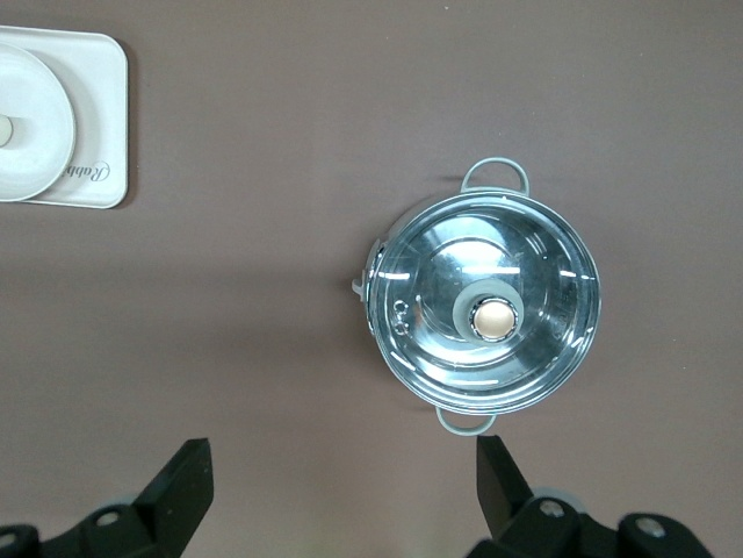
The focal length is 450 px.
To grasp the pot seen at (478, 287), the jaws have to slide right.
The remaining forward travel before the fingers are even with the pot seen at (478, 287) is 0.275 m.
